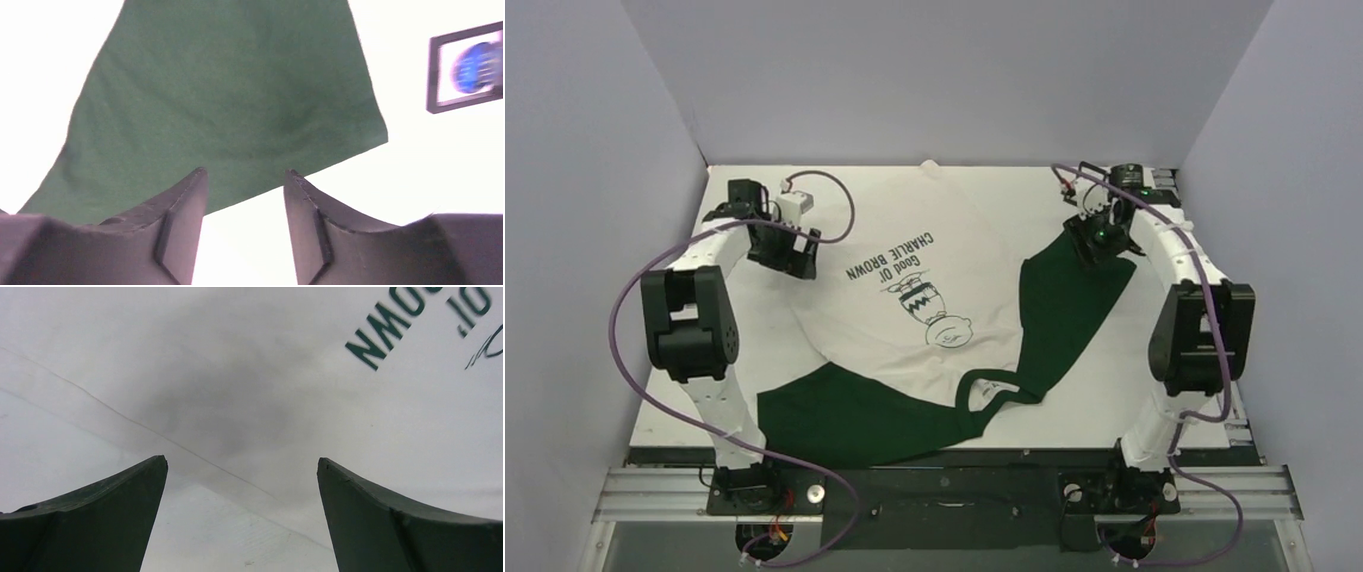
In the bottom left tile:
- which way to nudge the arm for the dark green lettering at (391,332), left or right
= right
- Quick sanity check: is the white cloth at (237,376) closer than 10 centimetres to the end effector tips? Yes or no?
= Yes.
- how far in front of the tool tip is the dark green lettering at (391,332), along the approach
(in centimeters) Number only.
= 8.0
